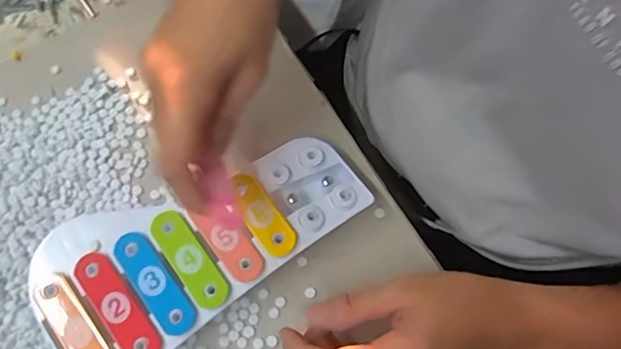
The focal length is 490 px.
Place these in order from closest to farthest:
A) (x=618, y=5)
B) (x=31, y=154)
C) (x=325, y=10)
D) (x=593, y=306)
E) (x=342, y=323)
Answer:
1. (x=618, y=5)
2. (x=342, y=323)
3. (x=593, y=306)
4. (x=31, y=154)
5. (x=325, y=10)

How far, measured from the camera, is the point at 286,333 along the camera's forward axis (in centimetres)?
28.9

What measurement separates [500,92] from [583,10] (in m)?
0.084

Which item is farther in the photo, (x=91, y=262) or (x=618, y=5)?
(x=91, y=262)

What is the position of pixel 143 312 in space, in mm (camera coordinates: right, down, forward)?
(-108, 89, 310)

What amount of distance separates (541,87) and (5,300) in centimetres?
37.5

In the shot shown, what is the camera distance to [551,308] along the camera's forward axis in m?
0.320

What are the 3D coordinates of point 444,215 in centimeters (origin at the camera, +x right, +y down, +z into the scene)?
(10.5, 3.3, 40.3)

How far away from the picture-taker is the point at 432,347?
0.895 feet

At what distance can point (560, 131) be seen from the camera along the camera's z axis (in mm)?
300

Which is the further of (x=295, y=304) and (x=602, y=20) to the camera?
(x=295, y=304)

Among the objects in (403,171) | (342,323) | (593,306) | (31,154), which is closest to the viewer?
(342,323)

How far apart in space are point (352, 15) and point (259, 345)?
1.318ft

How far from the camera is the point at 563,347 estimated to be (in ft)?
1.050

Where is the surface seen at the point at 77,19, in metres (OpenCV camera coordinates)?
(-0.203, -0.135, 0.414)

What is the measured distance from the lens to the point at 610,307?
13.10 inches

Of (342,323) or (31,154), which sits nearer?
(342,323)

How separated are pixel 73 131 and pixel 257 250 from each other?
0.591ft

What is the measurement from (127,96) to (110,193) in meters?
0.082

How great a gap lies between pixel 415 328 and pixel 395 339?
1.4cm

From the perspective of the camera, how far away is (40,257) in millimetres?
316

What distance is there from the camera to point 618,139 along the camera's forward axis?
268 mm

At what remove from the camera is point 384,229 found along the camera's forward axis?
1.241 ft
